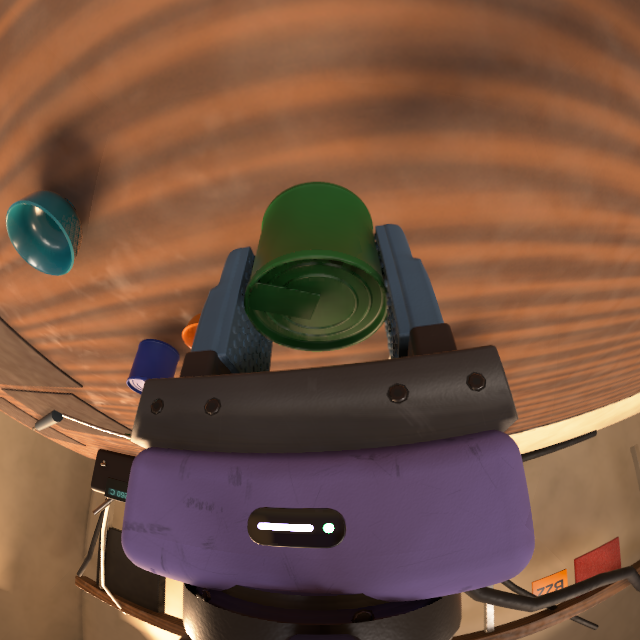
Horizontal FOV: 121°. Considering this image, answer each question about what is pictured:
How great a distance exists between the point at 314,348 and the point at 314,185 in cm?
6.7

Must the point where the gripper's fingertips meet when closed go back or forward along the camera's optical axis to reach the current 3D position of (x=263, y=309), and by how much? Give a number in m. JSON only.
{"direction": "back", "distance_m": 0.022}

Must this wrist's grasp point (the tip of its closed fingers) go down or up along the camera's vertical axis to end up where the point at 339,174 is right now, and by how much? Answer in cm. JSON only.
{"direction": "up", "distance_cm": 6.3}

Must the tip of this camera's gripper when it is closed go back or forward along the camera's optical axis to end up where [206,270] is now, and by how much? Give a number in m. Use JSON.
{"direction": "forward", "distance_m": 0.093}

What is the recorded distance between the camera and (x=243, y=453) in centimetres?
6.2

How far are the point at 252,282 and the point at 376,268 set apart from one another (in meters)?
0.041

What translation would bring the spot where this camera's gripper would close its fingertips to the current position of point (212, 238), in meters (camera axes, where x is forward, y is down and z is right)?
(0.069, -0.035, -0.075)

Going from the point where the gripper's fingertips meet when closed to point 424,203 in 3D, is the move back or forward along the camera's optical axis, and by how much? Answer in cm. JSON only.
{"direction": "forward", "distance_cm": 4.8}

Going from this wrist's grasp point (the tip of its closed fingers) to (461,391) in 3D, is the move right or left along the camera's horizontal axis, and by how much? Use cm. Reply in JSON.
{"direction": "right", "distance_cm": 3.0}

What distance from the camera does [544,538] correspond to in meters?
1.181

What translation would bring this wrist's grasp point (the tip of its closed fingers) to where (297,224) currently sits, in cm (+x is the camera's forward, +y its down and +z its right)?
(-3.0, -1.0, -0.8)

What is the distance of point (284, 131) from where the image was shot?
14.2cm

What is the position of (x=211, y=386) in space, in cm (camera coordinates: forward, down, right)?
(7.2, 1.7, -2.7)

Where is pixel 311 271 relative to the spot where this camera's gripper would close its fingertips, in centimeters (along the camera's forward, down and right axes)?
(-3.3, 0.6, -0.3)

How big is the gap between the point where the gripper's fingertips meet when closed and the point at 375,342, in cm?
18.6

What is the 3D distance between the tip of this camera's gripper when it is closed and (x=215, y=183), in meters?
0.096

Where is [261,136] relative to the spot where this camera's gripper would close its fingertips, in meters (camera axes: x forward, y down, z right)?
(0.014, -0.079, -0.032)

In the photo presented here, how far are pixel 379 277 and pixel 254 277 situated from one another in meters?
0.039

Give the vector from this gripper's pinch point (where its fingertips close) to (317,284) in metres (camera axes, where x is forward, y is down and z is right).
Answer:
(-0.029, 0.010, -0.001)

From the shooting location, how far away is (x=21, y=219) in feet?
0.458
